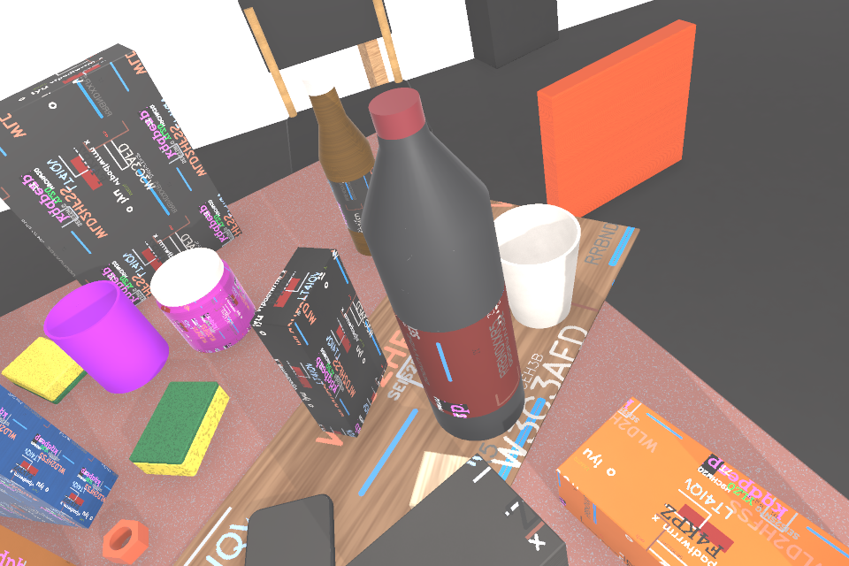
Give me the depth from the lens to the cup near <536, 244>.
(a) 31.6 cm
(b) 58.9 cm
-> (b)
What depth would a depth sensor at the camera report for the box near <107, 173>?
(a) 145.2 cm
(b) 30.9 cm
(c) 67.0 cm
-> (c)
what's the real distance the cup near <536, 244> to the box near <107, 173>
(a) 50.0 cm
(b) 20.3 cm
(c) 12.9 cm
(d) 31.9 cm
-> (a)
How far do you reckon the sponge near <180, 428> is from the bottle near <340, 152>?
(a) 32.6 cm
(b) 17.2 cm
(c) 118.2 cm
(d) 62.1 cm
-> (a)
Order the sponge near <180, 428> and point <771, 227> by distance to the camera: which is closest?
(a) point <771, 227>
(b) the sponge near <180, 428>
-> (b)
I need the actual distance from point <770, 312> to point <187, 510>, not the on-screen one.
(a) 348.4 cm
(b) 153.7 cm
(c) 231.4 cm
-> (b)
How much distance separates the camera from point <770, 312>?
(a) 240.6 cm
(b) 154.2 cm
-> (b)
